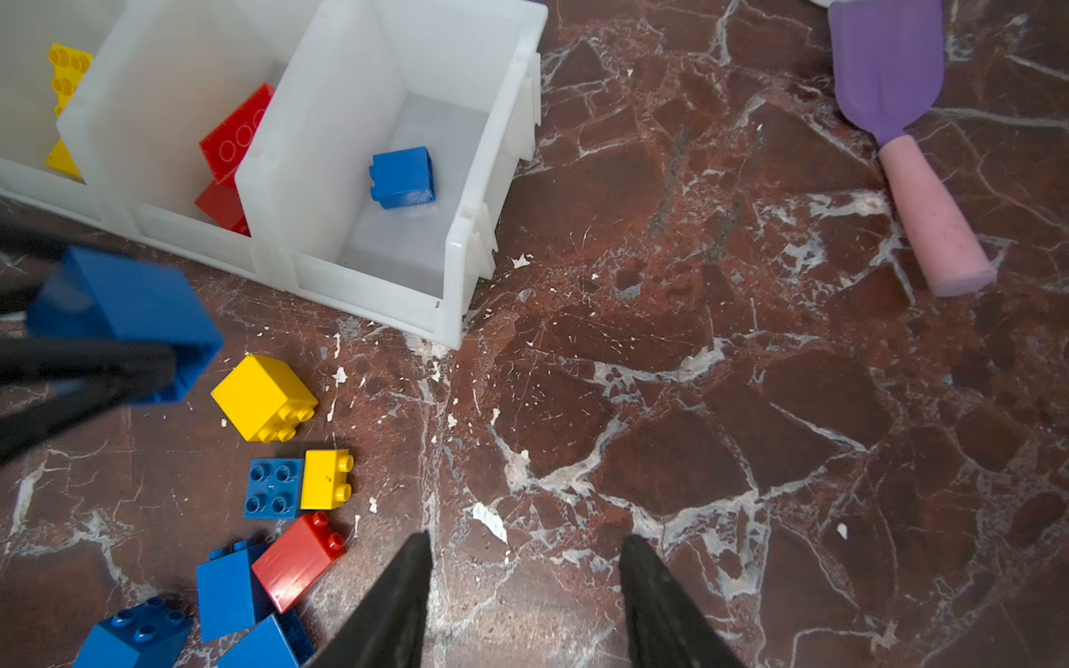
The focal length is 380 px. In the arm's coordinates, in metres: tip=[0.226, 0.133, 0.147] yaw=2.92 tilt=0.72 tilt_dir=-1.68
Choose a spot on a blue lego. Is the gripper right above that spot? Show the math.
Blue lego: pixel (124, 314)
Spot straight below the gripper: (546, 484)
Error right in the image ≈ -0.128 m
Error up in the image ≈ 0.059 m
Image right, in the arm's axes = (cos(yaw), sin(yaw)) = (cos(2.92), sin(2.92)) = (-0.976, 0.220)
Image up, in the arm's axes = (-sin(yaw), cos(yaw)) = (-0.220, -0.976)
Move = error right · image right + error up · image up = -0.128 · (-0.976, 0.220) + 0.059 · (-0.220, -0.976) = (0.112, -0.086) m
New position = tip + move = (0.226, 0.133) + (0.112, -0.086) = (0.338, 0.047) m
Length of the move = √(0.112² + (-0.086)²) = 0.141 m
Lined up (within 0.02 m)? 0.141 ≥ 0.02, so no
